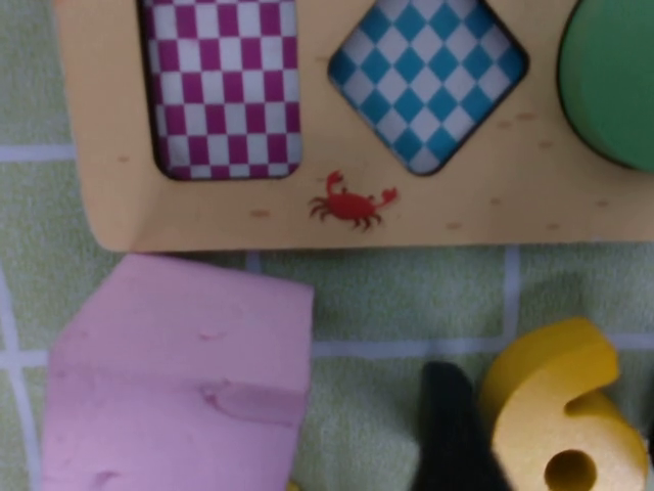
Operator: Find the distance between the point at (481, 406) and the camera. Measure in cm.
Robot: 11.6 centimeters
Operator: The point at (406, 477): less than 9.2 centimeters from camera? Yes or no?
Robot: no
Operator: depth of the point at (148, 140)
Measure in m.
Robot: 0.102 meters
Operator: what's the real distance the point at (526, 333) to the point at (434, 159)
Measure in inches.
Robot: 1.5 inches
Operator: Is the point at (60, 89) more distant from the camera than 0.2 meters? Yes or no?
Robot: no
